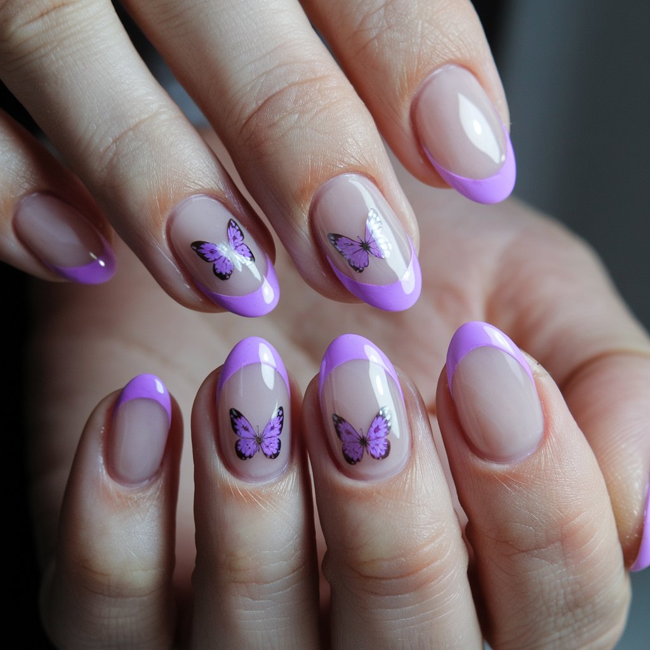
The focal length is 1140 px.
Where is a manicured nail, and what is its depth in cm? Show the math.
Location: (493, 394)
Endpoints: (468, 322), (517, 460)
Apparent size = √((517 - 468)² + (460 - 322)²) = 146 px
Physical size ≈ 1.7 cm
Distance from the camera = focal length · physical size / apparent size = 1140 · 1.7 / 146 = 13.3 cm
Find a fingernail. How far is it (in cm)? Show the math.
Location: (362, 409)
Endpoints: (346, 334), (378, 478)
Apparent size = √((378 - 346)² + (478 - 334)²) = 148 px
Physical size ≈ 1.7 cm
Distance from the camera = focal length · physical size / apparent size = 1140 · 1.7 / 148 = 13.1 cm
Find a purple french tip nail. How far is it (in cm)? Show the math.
Location: (464, 135)
Endpoints: (433, 73), (497, 201)
Apparent size = √((497 - 433)² + (201 - 73)²) = 143 px
Physical size ≈ 1.7 cm
Distance from the camera = focal length · physical size / apparent size = 1140 · 1.7 / 143 = 13.6 cm
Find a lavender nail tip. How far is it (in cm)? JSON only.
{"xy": [389, 292], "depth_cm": 13.2}
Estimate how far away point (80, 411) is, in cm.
16.5
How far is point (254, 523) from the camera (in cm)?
13.4
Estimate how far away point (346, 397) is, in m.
0.13
